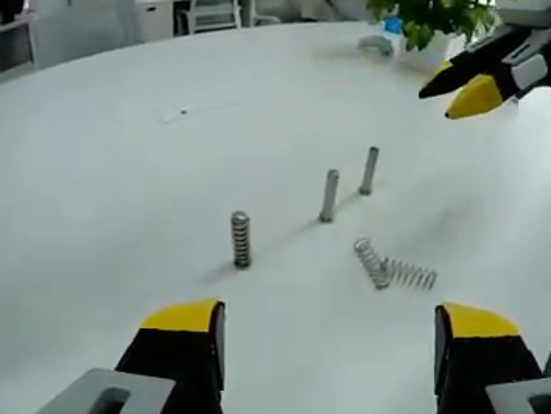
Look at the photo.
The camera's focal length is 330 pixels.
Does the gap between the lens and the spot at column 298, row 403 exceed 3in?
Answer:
yes
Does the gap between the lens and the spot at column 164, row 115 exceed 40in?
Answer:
no
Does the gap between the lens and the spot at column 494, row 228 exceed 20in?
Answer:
no
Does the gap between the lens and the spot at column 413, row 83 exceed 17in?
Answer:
yes
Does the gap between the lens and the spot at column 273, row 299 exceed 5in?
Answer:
yes
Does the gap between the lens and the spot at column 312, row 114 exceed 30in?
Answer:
no
